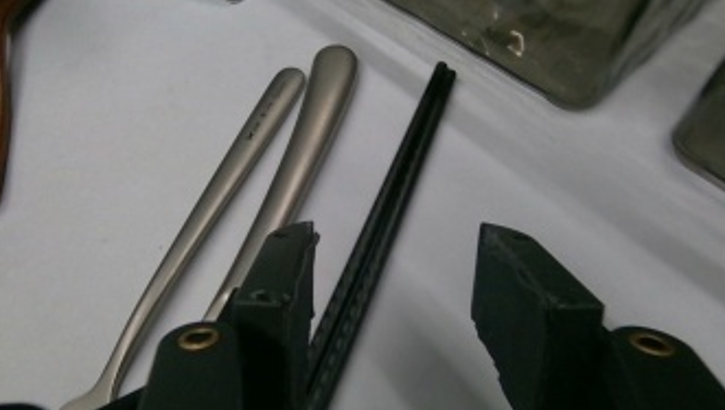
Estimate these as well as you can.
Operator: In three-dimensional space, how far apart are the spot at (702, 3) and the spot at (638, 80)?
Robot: 3.7 cm
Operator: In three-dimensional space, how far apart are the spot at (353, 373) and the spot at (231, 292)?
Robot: 4.2 cm
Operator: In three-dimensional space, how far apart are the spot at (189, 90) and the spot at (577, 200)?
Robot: 15.0 cm
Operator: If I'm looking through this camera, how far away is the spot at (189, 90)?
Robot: 19.3 cm
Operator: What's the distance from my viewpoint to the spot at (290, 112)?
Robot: 17.9 cm
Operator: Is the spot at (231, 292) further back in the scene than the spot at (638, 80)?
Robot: no
